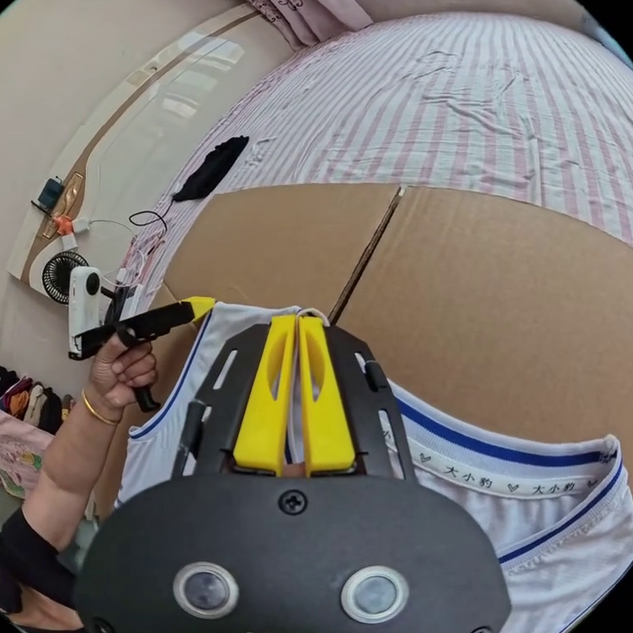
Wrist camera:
Q1. Distance from camera: which is greater, the spot at 340,206 or the spot at 324,416?
A1. spot at 340,206

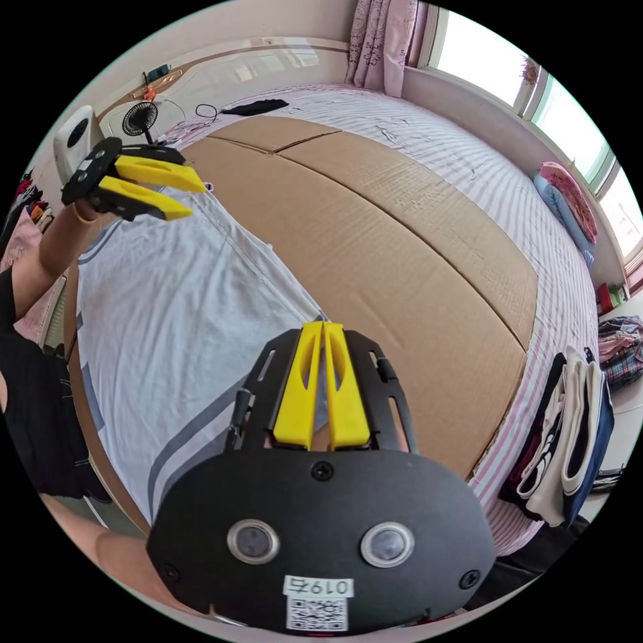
Q2. Distance from camera: which is greater, the spot at 447,457 or the spot at 480,289?
A2. spot at 480,289

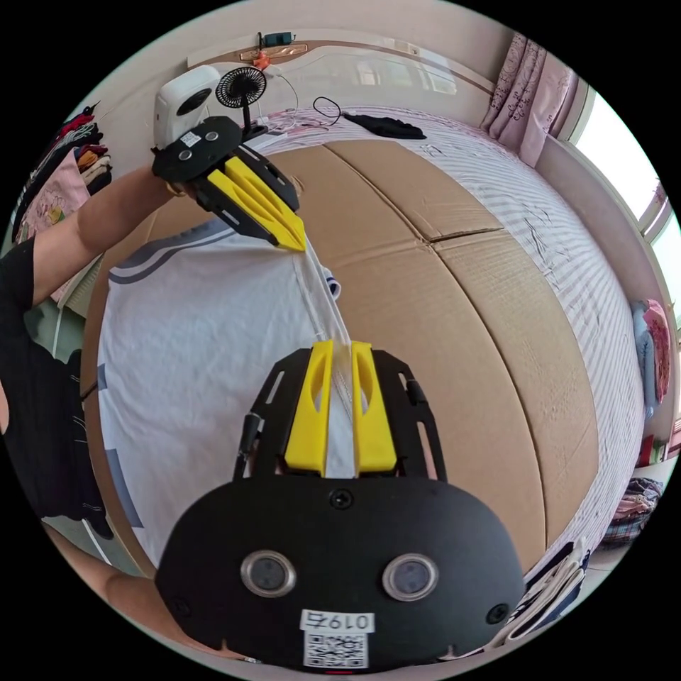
Q3. Distance from camera: which is greater, the spot at 486,256 or the spot at 478,194?
A3. spot at 478,194

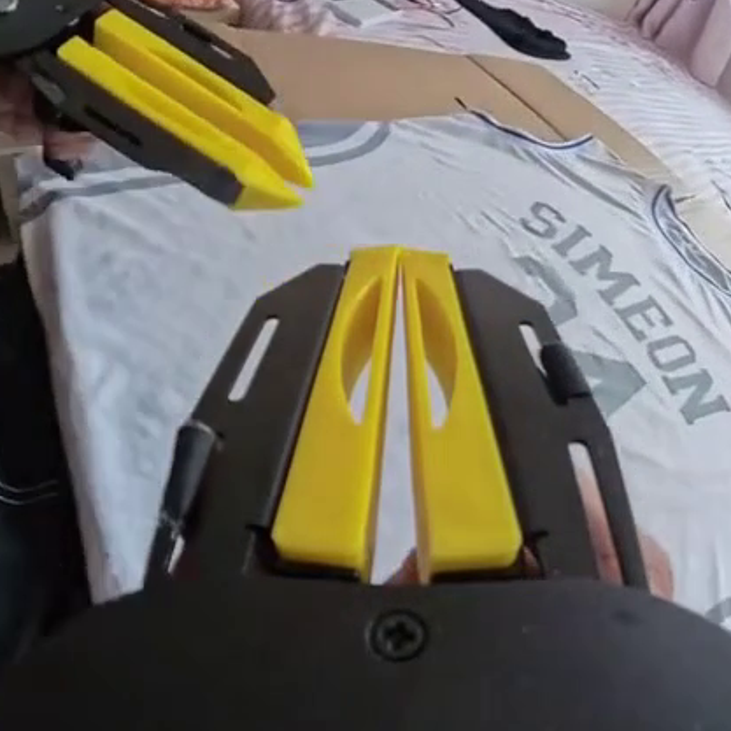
Q4. Distance from camera: which is greater, the spot at 679,248 or the spot at 675,4?
A4. spot at 675,4

